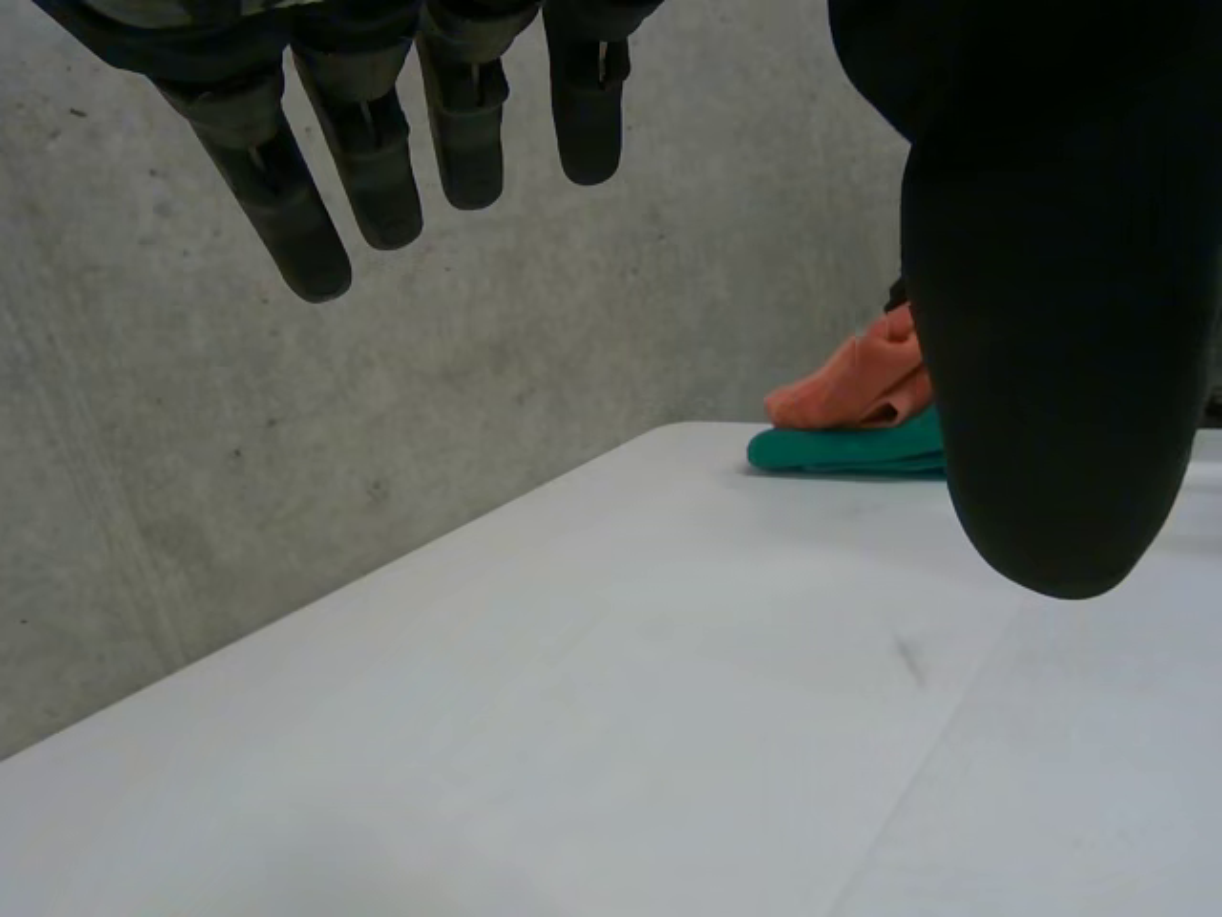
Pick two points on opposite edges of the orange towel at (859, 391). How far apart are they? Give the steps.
True size ≈ 7.8 cm
Edge pixels: (834, 354), (884, 426)
Apparent size = √((884 − 834)² + (426 − 354)²) = 88 px
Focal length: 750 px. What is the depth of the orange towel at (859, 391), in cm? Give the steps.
Distance = focal length × true size ÷ apparent size = 750 × 7.8 ÷ 88 = 66.5 cm
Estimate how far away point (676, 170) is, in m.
1.03
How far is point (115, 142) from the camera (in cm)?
55.9
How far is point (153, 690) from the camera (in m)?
0.58
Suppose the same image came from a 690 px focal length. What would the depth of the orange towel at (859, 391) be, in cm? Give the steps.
Distance = focal length × true size ÷ apparent size = 690 × 7.8 ÷ 88 = 61.2 cm
